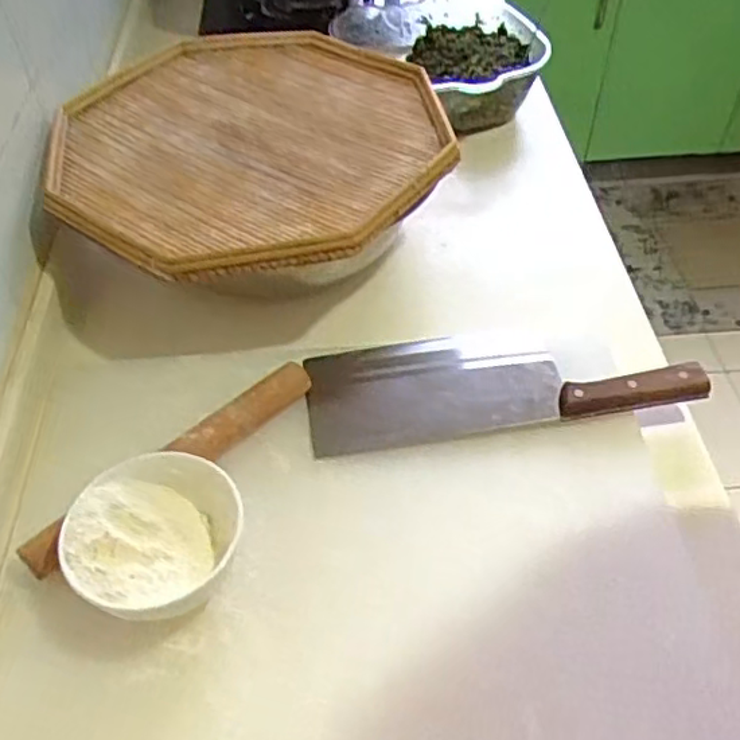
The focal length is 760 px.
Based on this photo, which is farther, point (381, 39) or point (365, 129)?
point (381, 39)

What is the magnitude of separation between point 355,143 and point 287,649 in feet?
1.499

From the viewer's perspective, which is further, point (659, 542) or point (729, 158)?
point (729, 158)

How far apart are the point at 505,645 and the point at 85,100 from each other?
2.170 feet

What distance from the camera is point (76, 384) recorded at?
0.653 metres

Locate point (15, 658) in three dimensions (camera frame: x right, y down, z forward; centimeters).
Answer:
(-23.0, 18.7, 49.3)

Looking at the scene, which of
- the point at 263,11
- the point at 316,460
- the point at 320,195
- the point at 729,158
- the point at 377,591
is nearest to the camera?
the point at 377,591

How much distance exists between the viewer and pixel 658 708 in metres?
0.459

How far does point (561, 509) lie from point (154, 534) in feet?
0.939

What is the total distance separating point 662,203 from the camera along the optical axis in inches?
79.57

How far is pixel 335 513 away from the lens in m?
0.554

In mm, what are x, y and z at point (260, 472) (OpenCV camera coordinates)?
(-83, 78, 575)

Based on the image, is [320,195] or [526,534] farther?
[320,195]

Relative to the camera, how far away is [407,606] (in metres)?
0.513

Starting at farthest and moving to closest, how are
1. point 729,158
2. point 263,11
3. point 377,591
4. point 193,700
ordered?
1. point 729,158
2. point 263,11
3. point 377,591
4. point 193,700

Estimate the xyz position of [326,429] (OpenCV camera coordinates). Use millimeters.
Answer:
(-35, 47, 601)

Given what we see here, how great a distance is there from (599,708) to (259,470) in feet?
0.929

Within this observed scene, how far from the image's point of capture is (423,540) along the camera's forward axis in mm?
542

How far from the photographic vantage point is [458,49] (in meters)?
0.975

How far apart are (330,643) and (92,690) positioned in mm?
151

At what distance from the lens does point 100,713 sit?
1.537 feet

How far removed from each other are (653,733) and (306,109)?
62.1 centimetres

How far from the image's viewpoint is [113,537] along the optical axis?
488 millimetres
